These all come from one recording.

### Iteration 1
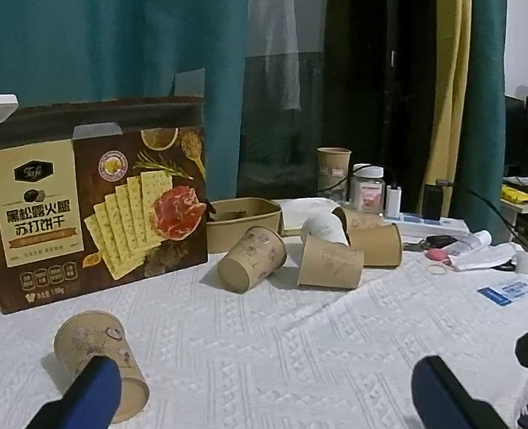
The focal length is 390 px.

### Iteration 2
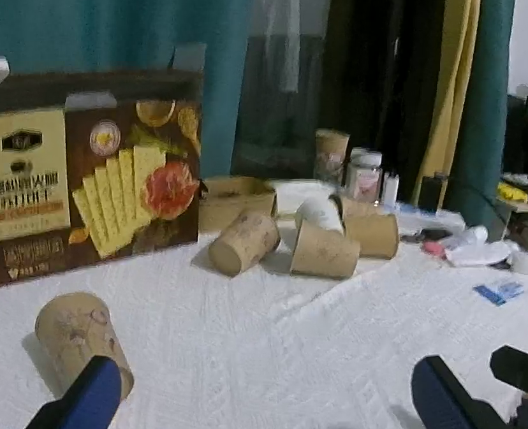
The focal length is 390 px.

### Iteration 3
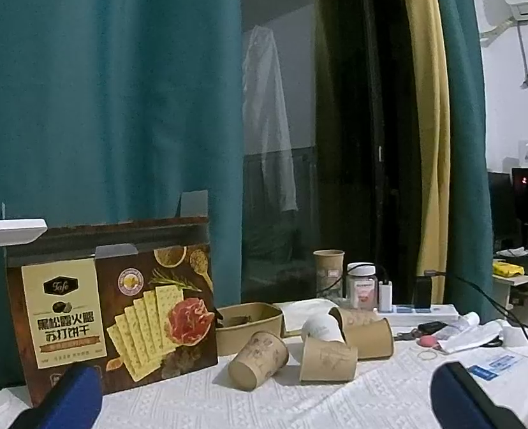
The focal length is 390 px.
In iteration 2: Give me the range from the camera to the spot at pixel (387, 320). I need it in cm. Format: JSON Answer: {"answer_cm": 43.3}
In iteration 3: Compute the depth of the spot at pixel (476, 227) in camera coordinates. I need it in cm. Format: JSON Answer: {"answer_cm": 116.3}
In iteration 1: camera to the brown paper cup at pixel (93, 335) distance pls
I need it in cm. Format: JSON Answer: {"answer_cm": 30.1}
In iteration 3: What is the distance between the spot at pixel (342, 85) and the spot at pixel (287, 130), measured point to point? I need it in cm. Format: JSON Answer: {"answer_cm": 29.1}
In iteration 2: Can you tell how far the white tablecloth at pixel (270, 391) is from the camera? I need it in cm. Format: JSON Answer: {"answer_cm": 31.6}
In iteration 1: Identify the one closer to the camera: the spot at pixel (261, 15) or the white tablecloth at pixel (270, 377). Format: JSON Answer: {"answer": "white tablecloth at pixel (270, 377)"}
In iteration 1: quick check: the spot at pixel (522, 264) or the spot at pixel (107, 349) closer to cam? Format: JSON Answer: {"answer": "spot at pixel (107, 349)"}
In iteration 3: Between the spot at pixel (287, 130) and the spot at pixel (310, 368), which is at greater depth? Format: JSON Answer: {"answer": "spot at pixel (287, 130)"}
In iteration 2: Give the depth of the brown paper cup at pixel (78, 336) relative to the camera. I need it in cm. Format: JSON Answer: {"answer_cm": 26.9}
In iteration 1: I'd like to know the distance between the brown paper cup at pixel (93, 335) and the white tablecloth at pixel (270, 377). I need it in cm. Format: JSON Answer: {"answer_cm": 17.1}
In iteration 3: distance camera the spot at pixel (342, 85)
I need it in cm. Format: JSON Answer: {"answer_cm": 146.4}
